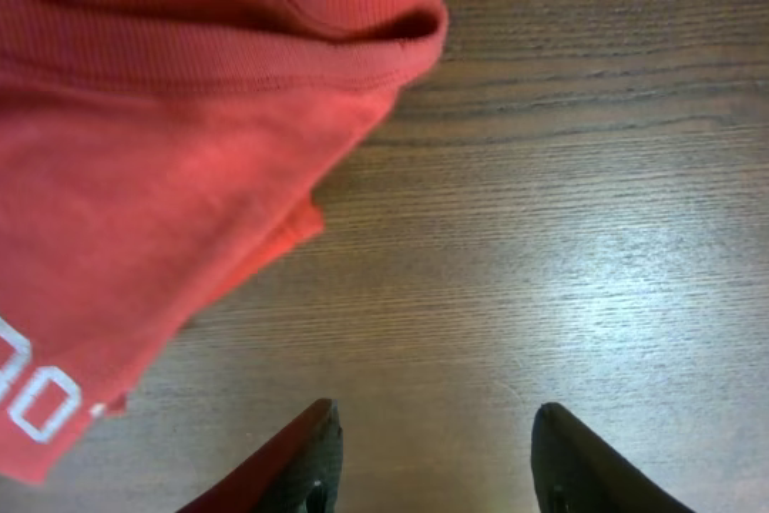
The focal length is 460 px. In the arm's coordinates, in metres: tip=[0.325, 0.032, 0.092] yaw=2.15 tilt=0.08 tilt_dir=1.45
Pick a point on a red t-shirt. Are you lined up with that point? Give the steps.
Red t-shirt: pixel (178, 109)
Going straight down, the gripper lands at: (421, 223)
Error right in the image: about -0.082 m
Error up in the image: about 0.046 m
Image right, in the arm's axes = (cos(yaw), sin(yaw)) = (cos(2.15), sin(2.15)) = (-0.547, 0.837)
Image up, in the arm's axes = (-sin(yaw), cos(yaw)) = (-0.837, -0.547)
Move = error right * image right + error up * image up = -0.082 * (-0.547, 0.837) + 0.046 * (-0.837, -0.547) = (0.006, -0.094) m
Target = tip + move = (0.325, 0.032) + (0.006, -0.094) = (0.331, -0.062) m
Length of the move = sqrt(0.006^2 + (-0.094)^2) = 0.094 m
Lined up (within 0.02 m)? 0.094 >= 0.02, so no
